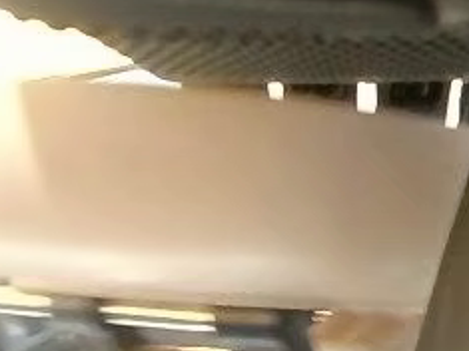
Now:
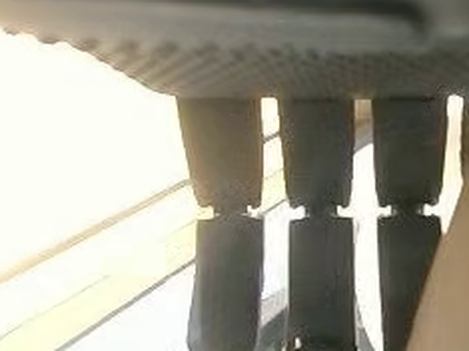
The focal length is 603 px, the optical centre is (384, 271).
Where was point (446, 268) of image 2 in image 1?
moved
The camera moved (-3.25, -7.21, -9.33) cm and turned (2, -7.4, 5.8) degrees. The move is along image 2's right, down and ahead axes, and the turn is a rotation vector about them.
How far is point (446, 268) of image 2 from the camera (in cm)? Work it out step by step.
Same point in image 1: it moved, so can't triangulate
Depth by eye ≈ 7.3 cm
